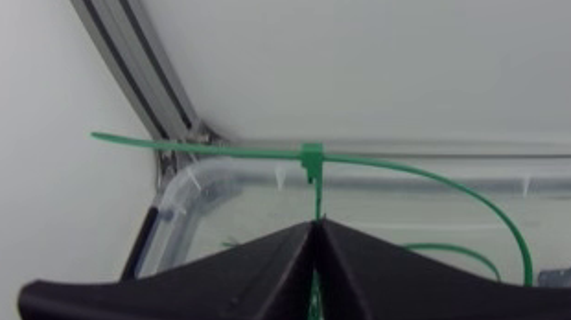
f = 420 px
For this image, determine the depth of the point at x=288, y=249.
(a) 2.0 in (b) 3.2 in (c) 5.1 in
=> b
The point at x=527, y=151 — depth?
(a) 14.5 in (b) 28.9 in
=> a
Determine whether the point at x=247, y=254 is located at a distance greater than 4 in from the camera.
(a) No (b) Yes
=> a
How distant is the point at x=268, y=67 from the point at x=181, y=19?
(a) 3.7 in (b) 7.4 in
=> a
